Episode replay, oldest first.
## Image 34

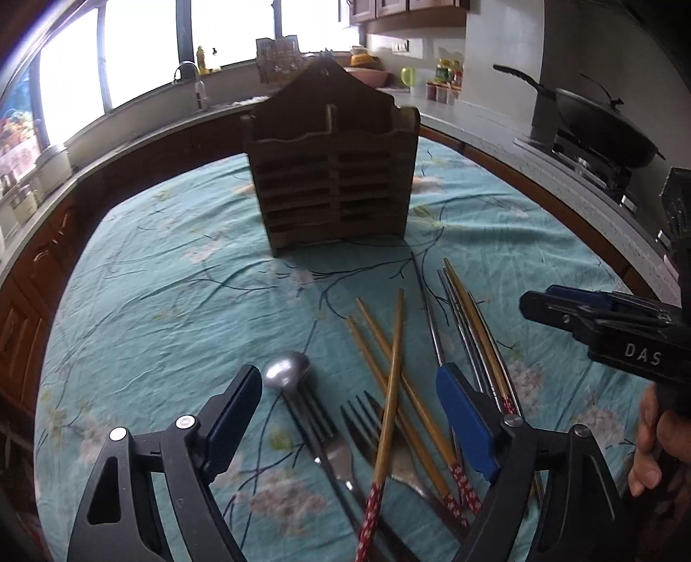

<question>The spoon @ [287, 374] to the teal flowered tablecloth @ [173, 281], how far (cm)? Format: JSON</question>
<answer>{"result_cm": 16.3}</answer>
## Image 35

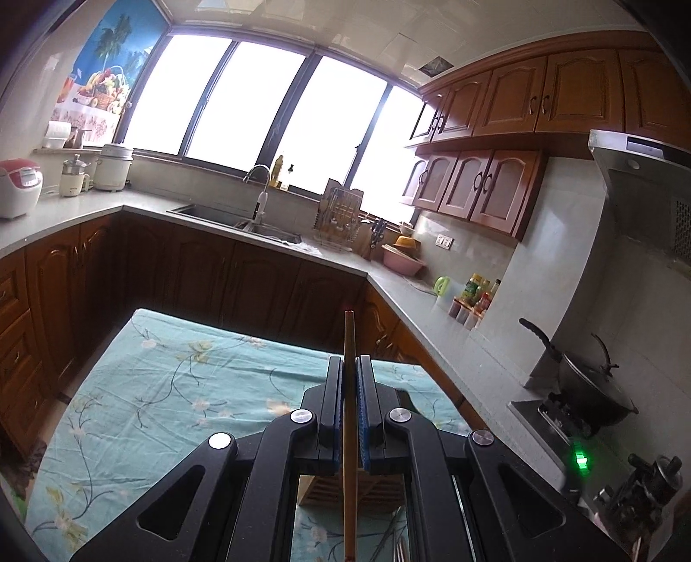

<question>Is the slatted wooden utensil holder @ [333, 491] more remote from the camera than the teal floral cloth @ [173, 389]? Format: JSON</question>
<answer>{"result": false}</answer>
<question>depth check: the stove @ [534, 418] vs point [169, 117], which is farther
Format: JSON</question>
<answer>{"result": "point [169, 117]"}</answer>
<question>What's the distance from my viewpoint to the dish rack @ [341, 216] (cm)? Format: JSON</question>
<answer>{"result_cm": 165.9}</answer>
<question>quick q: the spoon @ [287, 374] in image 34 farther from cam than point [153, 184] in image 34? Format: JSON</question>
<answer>{"result": false}</answer>
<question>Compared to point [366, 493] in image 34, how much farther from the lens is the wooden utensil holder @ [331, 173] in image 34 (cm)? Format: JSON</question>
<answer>{"result_cm": 6.5}</answer>
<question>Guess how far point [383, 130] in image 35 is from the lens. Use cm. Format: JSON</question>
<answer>{"result_cm": 182.7}</answer>
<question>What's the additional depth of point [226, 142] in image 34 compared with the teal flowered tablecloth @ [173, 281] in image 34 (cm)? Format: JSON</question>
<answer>{"result_cm": 79.0}</answer>
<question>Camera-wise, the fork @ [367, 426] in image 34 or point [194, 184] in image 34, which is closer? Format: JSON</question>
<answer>{"result": "fork @ [367, 426] in image 34"}</answer>
